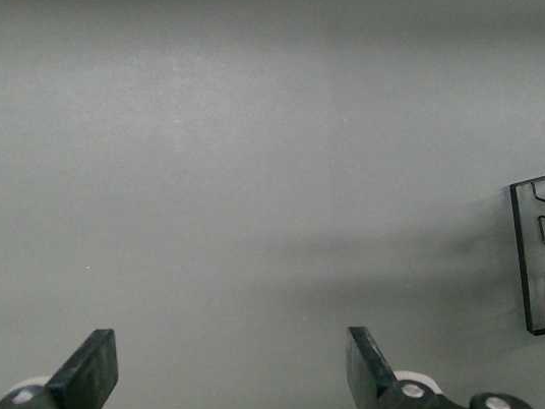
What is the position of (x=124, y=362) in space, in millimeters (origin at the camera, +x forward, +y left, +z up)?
(586, 224, -240)

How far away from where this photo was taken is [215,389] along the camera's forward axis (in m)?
0.59

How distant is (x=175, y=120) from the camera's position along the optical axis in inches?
21.38

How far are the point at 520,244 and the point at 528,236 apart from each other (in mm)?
16

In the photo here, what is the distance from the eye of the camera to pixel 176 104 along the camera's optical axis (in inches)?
21.27

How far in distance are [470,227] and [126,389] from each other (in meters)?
0.56

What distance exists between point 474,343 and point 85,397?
2.002ft

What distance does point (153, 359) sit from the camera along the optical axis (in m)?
0.59

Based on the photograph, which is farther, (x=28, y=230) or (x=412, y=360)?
(x=412, y=360)

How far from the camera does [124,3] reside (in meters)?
0.52

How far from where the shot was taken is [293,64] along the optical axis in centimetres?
53.8

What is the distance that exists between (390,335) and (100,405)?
20.86 inches

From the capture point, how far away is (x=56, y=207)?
21.82 inches

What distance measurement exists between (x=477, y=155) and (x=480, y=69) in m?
0.12

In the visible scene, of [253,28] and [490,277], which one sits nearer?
[253,28]

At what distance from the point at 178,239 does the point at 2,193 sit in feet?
0.86

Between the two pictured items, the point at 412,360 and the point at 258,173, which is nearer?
the point at 258,173

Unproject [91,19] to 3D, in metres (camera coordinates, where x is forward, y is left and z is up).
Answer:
(0.524, 0.247, 0.251)

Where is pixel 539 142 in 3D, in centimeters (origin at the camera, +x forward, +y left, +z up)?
(55.9, -37.1, 8.6)

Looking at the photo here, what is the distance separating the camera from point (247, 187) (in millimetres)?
557

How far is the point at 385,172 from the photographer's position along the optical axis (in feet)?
1.83
